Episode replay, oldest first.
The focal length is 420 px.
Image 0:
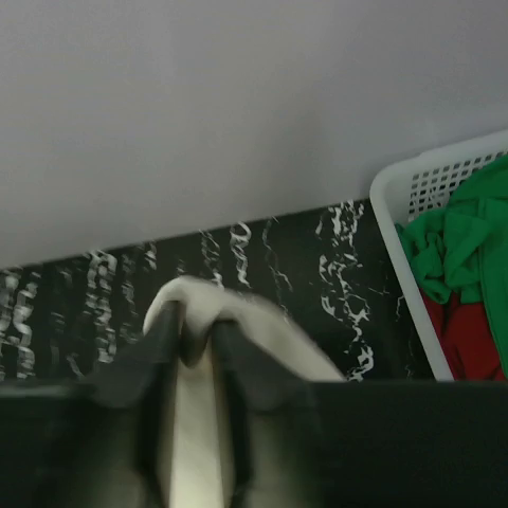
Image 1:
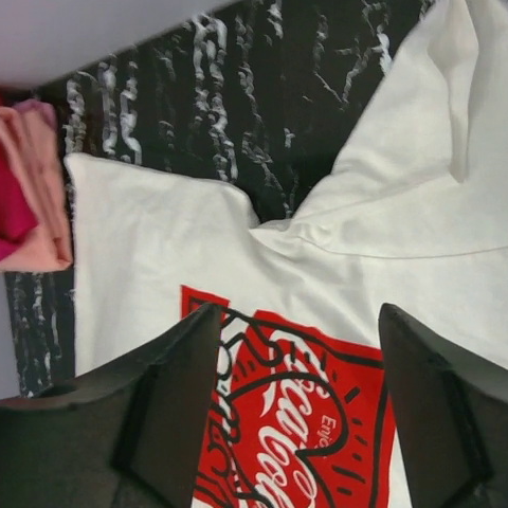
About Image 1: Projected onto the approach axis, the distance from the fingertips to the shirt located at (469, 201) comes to 14 centimetres.
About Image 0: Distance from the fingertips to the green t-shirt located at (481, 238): 36 centimetres.
